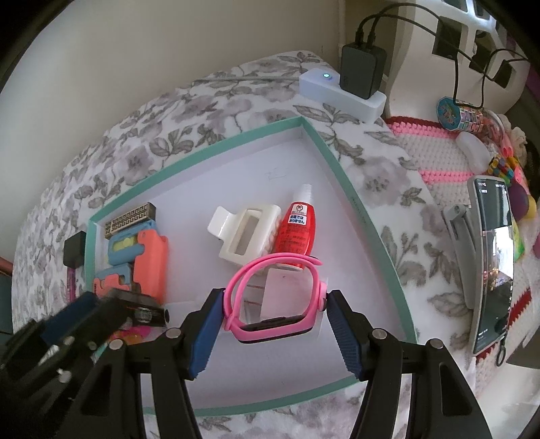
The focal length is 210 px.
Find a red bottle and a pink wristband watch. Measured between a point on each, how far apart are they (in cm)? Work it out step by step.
Red bottle: pixel (295, 236), depth ~ 15.4 cm
Pink wristband watch: pixel (280, 327), depth ~ 10.7 cm
Offset across the image ~ 5.1 cm
Depth offset = 15.4 - 10.7 = 4.7 cm
Total distance = sqrt(offset across the image**2 + depth offset**2) = sqrt(5.1**2 + 4.7**2) = 6.9 cm
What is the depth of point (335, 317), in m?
0.100
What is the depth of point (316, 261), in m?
0.124
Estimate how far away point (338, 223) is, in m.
0.174
